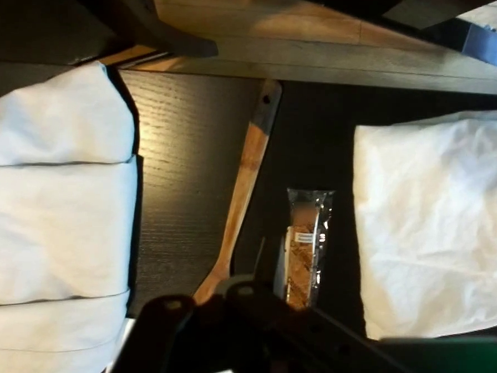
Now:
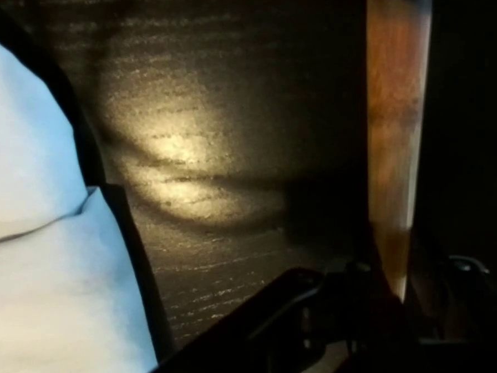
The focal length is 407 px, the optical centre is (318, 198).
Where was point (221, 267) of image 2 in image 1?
[171, 201]
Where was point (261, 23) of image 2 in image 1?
[215, 119]
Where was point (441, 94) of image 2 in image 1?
[272, 164]
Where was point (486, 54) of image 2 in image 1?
[291, 155]
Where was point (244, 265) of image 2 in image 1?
[180, 203]
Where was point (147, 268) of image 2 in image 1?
[140, 192]
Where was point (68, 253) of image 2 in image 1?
[118, 175]
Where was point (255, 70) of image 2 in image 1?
[208, 134]
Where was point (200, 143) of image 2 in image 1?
[179, 152]
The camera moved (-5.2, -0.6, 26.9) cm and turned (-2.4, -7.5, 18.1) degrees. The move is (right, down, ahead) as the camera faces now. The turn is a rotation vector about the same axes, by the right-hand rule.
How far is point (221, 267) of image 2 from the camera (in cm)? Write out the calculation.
In image 1: (171, 201)
Lens distortion: small
Corrected for the turn = (171, 201) rotated by (2.4, 7.5, -18.1) degrees = (233, 220)
Disparity in y = 220 − 267 = -47 px
Pixels from centre = 220 − 198 = 22 px
Depth = (focal length × move down − pixels from centre × move ahead) ÷ disparity = (407 × (-0.6) − 22 × 26.9) ÷ (-47) = (-244.2 − 591.8) ÷ (-47) = -836 ÷ (-47) = 17.8 cm
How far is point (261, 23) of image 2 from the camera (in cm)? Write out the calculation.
In image 1: (215, 119)
Lens distortion: small
Corrected for the turn = (215, 119) rotated by (2.4, 7.5, -18.1) degrees = (247, 131)
Disparity in y = 131 − 23 = 108 px
Pixels from centre = 131 − 198 = -67 px
Depth = (focal length × move down − pixels from centre × move ahead) ÷ disparity = (407 × (-0.6) − (-67) × 26.9) ÷ 108 = (-244.2 − (-1802.3)) ÷ 108 = 1558.1 ÷ 108 = 14.4 cm
